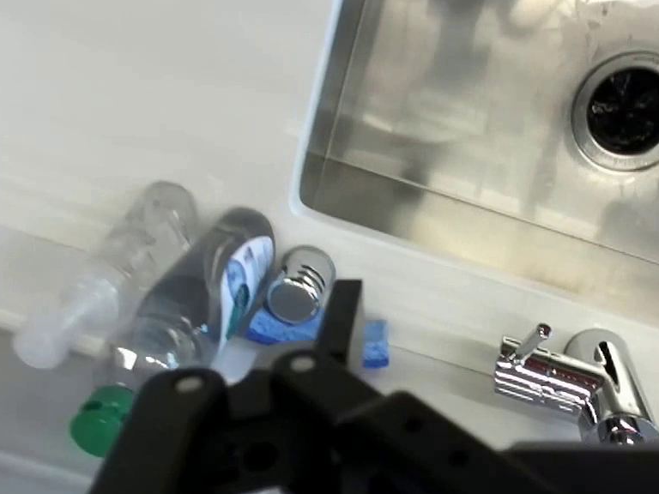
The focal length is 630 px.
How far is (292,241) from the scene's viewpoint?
0.522 m

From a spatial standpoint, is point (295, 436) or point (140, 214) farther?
point (140, 214)

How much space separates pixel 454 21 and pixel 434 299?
0.896ft

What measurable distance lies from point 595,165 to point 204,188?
0.386 meters

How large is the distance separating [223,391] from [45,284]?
487mm

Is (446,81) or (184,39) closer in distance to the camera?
(184,39)

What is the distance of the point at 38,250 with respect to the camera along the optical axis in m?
0.567

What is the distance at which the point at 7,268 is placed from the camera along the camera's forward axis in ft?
1.824

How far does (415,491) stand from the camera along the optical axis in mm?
81

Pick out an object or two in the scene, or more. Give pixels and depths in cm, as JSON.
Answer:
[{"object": "lever", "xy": [532, 343], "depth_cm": 46.2}, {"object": "tap", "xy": [619, 388], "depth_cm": 44.3}]

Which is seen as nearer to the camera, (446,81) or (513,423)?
(513,423)

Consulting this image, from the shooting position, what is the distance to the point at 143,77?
1.623 feet

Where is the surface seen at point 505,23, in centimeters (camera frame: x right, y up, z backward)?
(16.8, 21.4, -58.3)

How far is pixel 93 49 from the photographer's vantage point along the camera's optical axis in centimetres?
49.4

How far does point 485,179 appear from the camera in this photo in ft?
2.116

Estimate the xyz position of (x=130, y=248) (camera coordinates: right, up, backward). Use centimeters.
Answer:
(-14.1, -0.1, -47.7)

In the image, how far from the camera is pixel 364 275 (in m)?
0.522

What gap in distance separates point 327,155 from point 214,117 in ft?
0.587
